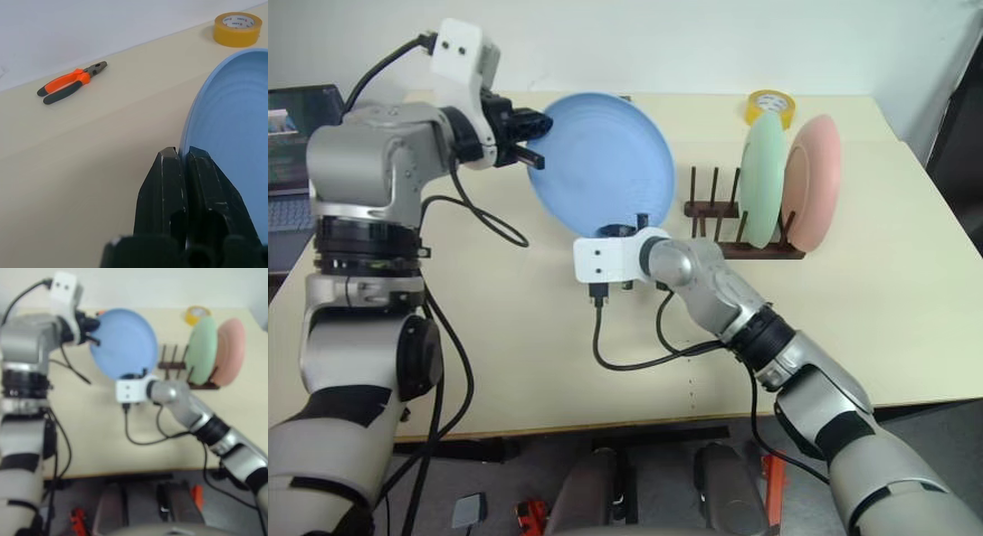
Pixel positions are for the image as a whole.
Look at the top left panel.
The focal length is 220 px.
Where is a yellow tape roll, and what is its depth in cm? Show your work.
Location: (237, 29)
Edge pixels: (214, 28), (259, 31)
Apparent span = sqrt((259 - 214)**2 + (31 - 28)**2) = 45 px
Real span ~ 9.7 cm
Depth = focal length * real span / apparent span = 220 * 9.7 / 45 = 47.4 cm
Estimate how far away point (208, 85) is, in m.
0.123
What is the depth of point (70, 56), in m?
0.447
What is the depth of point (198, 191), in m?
0.068
